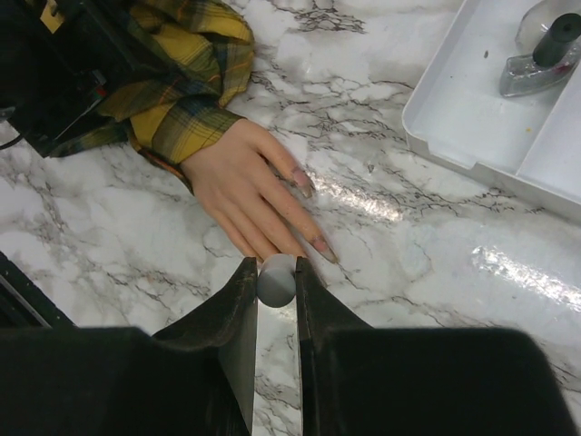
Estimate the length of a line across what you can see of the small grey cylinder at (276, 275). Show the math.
Physical size: about 2.1 cm
Endpoints: (275, 307), (277, 254)
Apparent size = sqrt((277 - 275)^2 + (307 - 254)^2) = 53 px
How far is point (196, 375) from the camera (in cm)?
5.0
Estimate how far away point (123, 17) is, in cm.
30.5
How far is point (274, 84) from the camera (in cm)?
32.1
